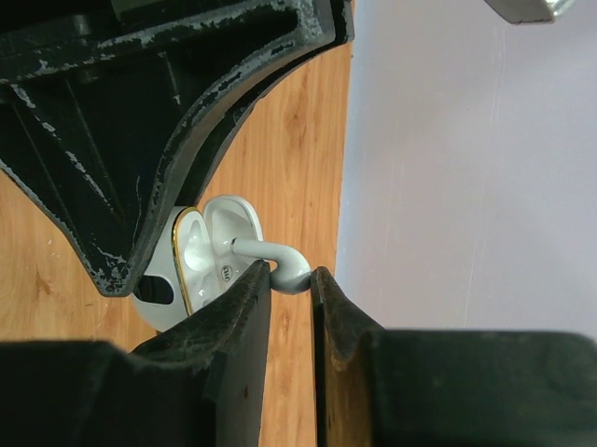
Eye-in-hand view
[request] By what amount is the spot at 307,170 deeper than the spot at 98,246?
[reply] 496 mm
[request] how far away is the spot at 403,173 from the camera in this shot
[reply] 683 mm
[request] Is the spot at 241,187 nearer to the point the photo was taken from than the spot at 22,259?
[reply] no
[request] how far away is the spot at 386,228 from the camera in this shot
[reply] 708 mm
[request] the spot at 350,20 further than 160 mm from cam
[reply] no
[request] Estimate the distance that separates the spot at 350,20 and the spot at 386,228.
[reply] 607 mm
